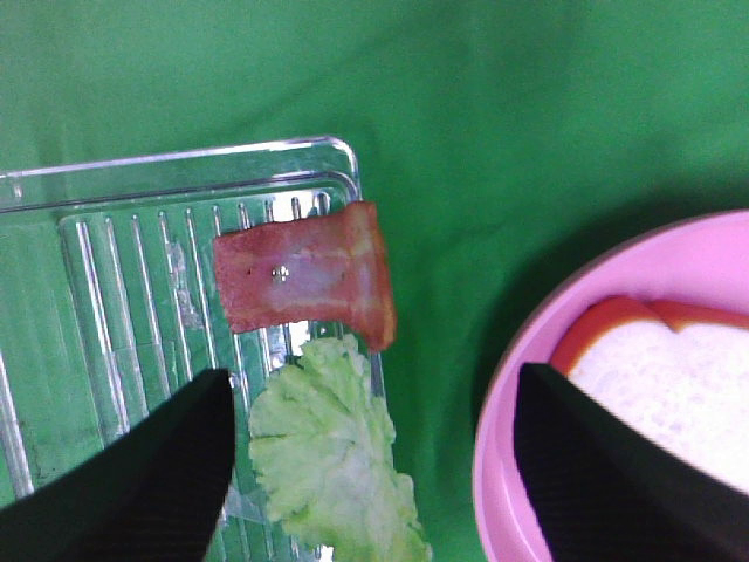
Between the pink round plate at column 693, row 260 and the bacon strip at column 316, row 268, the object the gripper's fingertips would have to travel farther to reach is the pink round plate.
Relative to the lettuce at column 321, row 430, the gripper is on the right.
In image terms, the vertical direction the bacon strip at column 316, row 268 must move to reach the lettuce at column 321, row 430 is down.
